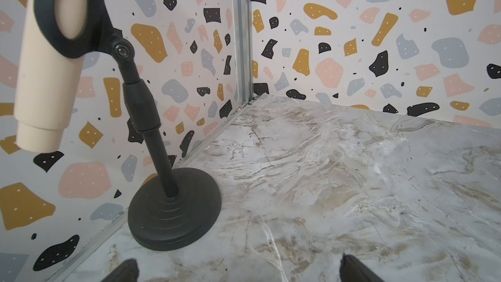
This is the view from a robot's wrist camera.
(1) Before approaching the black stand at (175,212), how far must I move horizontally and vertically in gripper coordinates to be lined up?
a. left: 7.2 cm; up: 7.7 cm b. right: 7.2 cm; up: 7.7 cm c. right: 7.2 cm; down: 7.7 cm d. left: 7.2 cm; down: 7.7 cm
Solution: d.
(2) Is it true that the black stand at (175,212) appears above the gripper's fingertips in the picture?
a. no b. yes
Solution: b.
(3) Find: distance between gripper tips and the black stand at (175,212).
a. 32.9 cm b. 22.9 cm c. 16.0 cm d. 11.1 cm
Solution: c.
